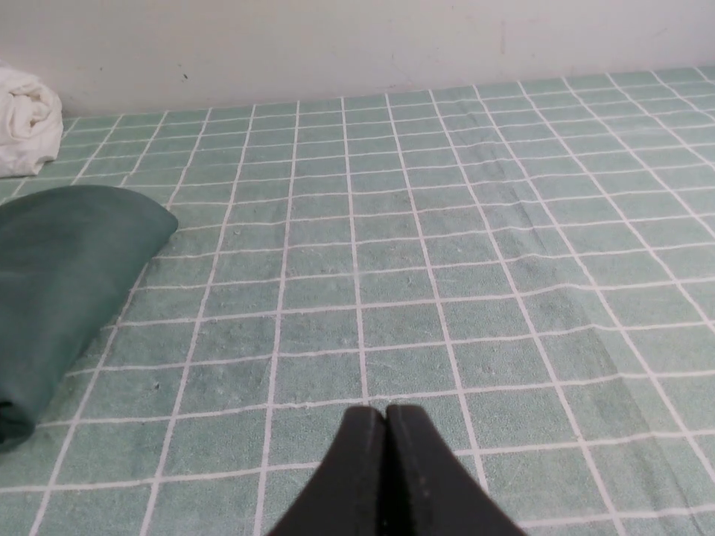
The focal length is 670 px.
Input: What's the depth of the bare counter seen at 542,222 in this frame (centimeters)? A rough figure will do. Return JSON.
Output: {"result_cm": 49}
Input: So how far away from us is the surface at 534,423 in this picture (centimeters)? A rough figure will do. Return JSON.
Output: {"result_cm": 32}
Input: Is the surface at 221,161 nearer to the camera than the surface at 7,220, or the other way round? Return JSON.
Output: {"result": "surface at 7,220"}
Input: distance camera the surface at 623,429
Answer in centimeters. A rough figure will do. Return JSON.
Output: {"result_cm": 31}
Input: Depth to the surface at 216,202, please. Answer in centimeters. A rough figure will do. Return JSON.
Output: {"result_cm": 56}
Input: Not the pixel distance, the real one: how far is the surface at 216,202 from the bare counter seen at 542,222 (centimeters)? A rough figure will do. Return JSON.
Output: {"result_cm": 26}
